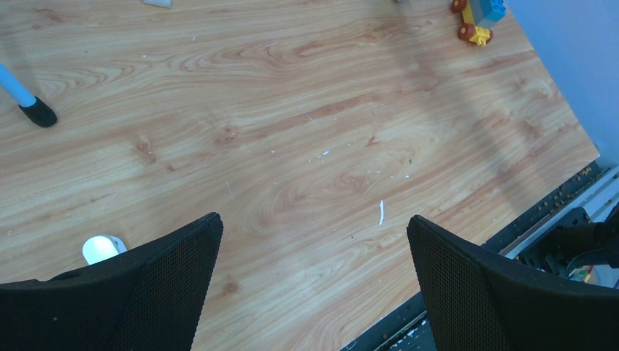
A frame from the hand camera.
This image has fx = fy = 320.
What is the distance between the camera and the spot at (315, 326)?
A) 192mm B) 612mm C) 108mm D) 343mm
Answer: D
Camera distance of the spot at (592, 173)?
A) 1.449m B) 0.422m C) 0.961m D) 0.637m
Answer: D
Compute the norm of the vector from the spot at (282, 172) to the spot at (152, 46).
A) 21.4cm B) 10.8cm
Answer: A
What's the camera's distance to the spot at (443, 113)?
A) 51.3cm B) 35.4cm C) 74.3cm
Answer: A
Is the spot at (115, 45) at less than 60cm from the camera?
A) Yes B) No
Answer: A
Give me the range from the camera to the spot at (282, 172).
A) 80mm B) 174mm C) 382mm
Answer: C
